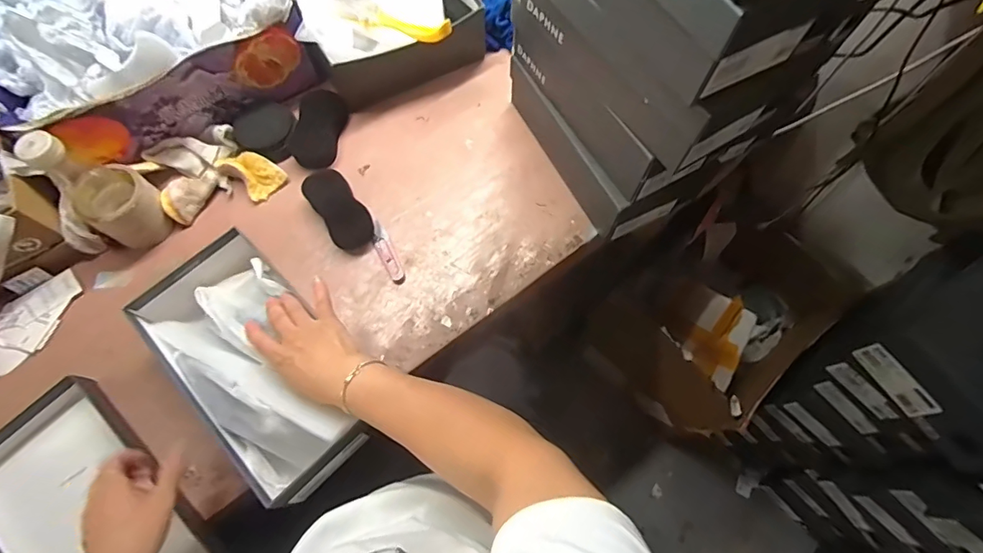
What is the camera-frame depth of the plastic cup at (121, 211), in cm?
64.8
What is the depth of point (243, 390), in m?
0.511
